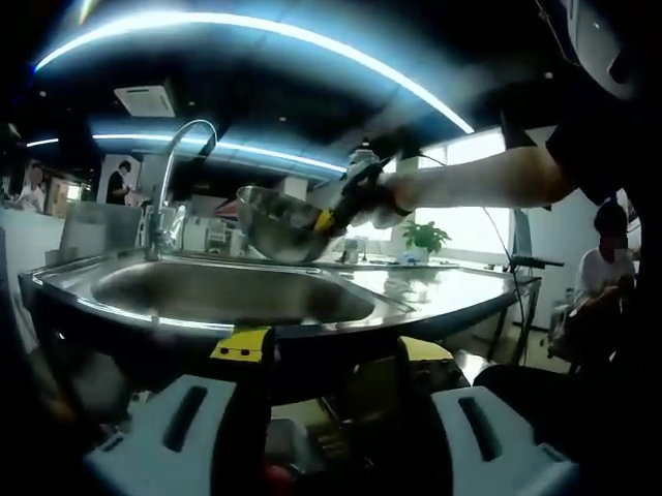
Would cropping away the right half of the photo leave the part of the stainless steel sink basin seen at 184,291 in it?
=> yes
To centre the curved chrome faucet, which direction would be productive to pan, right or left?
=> left
